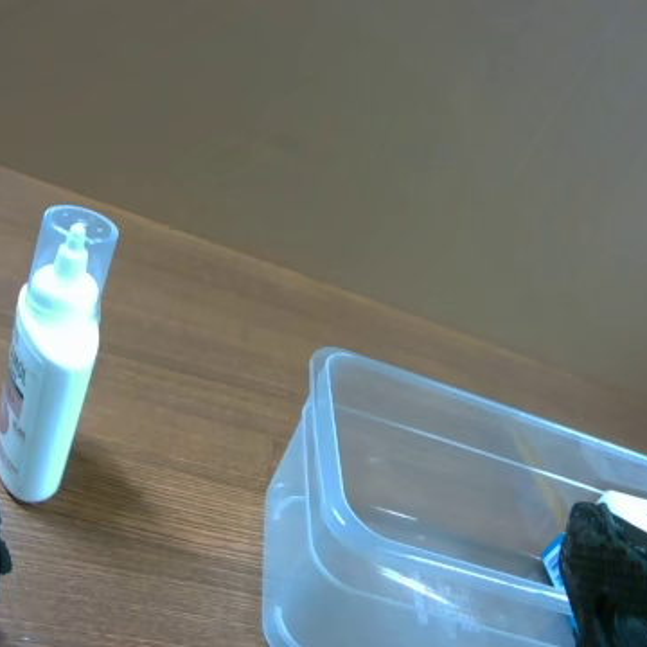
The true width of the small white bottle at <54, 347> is 3.4 cm.
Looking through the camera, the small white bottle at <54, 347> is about 23.5 cm away.
